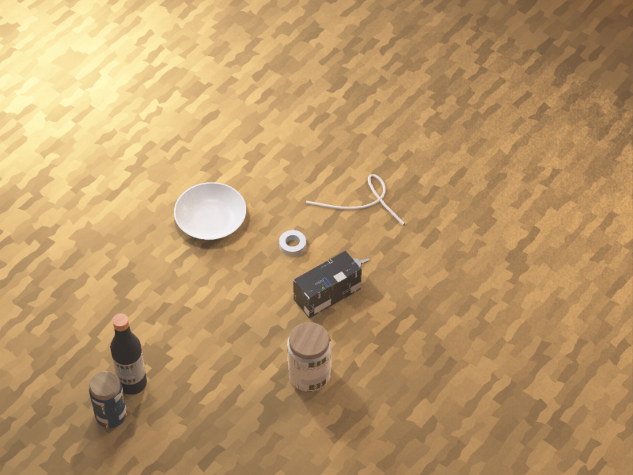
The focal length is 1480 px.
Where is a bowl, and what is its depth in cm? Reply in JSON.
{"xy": [210, 210], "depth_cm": 330.2}
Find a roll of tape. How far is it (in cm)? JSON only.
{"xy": [290, 249], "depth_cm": 322.0}
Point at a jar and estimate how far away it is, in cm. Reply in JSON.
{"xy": [308, 357], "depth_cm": 292.4}
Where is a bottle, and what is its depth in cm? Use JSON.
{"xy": [127, 357], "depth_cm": 291.4}
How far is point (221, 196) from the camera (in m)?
3.316
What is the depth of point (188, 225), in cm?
327.3
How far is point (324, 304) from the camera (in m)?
3.132
